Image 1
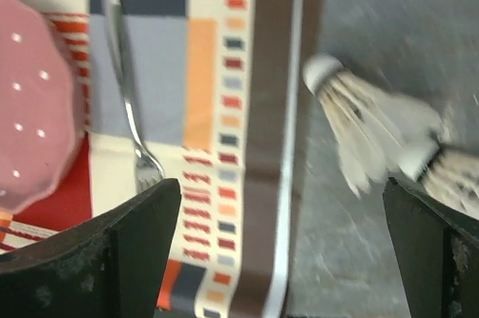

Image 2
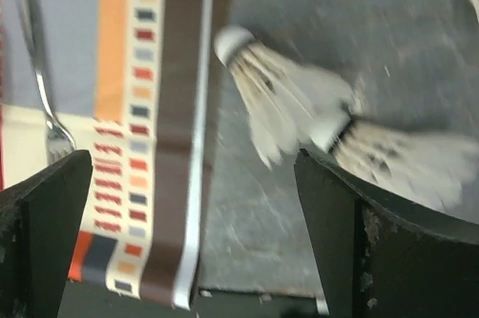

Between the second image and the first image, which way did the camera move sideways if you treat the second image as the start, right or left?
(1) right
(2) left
2
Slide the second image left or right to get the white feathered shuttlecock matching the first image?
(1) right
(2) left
1
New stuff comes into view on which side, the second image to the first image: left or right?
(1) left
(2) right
1
